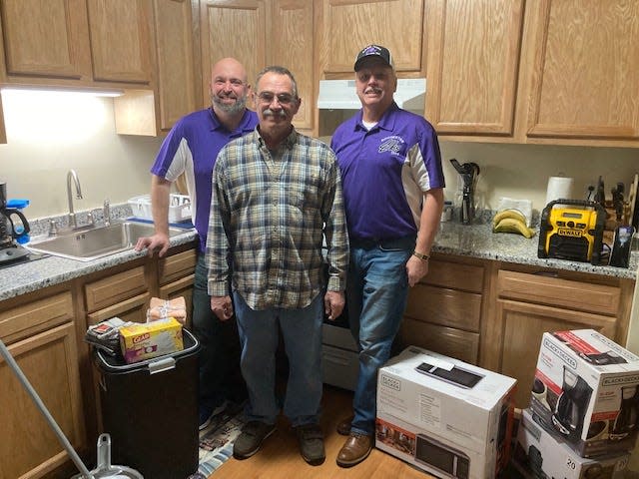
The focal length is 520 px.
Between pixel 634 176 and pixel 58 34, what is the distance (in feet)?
8.42

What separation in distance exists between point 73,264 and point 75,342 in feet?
0.95

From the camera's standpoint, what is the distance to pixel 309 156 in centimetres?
190

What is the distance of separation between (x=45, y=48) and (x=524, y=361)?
2329mm

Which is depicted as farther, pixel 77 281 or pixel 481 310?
pixel 481 310

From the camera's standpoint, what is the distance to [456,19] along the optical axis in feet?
7.66

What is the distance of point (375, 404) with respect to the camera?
2215mm

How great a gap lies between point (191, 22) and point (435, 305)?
1850 mm

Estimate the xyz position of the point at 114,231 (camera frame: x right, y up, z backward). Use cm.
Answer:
(-104, 4, -265)

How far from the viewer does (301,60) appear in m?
2.74

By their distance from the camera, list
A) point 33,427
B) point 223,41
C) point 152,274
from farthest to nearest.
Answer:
point 223,41 → point 152,274 → point 33,427

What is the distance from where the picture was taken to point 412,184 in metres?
2.00

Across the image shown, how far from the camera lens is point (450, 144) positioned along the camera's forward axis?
110 inches

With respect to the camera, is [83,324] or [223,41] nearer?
[83,324]

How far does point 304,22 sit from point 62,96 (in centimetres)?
124

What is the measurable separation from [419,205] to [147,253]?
3.69 ft

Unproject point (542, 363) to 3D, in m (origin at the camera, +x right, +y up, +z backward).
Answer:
(0.83, -0.46, -1.95)

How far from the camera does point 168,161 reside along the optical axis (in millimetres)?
2191

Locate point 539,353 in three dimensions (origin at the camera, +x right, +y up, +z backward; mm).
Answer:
(858, -445, -2031)

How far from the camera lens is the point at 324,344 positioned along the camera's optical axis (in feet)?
8.57

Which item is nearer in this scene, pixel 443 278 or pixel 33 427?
pixel 33 427

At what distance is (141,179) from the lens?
9.61 ft

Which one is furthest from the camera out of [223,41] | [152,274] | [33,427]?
[223,41]
